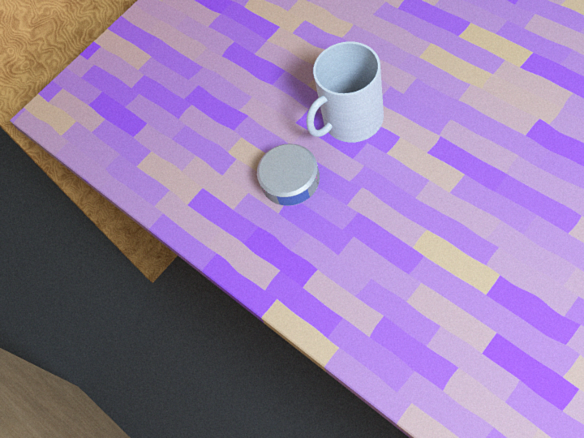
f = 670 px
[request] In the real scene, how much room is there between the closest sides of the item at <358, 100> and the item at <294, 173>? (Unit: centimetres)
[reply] 1.9 centimetres.
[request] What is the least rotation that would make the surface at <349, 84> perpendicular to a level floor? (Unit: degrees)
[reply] 0 deg.
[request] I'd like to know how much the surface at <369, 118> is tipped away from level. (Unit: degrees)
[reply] 90 deg.
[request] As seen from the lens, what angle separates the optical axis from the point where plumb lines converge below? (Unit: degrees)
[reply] 28 deg.
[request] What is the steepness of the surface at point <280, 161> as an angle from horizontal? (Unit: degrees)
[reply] 0 deg.
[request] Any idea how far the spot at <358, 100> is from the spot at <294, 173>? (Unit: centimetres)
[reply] 13.1 centimetres.
